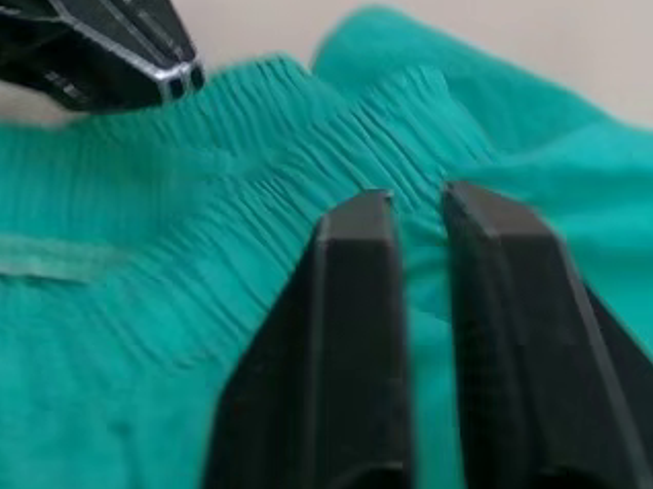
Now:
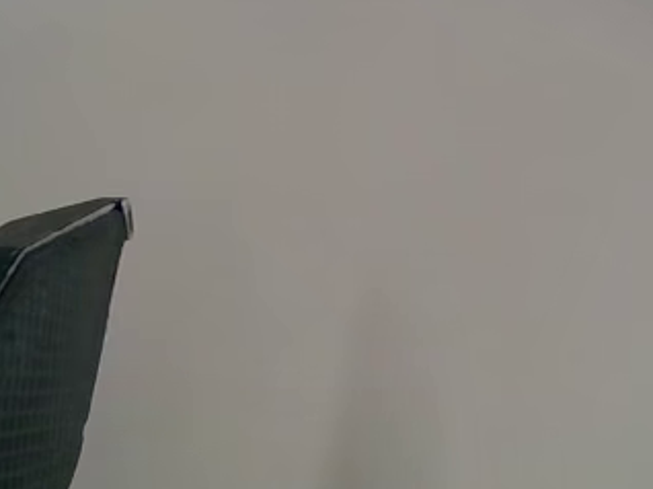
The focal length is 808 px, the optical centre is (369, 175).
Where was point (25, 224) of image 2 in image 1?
on the gripper
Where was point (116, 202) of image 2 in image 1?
on the gripper
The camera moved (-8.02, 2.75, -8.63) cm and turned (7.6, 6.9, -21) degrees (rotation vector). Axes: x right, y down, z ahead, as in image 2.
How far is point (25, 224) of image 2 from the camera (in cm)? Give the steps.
Same point in image 1: it moves with the camera, so can't triangulate
Depth: about 8.7 cm
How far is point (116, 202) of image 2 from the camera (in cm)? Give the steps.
Same point in image 1: it moves with the camera, so can't triangulate
Depth: about 10.0 cm
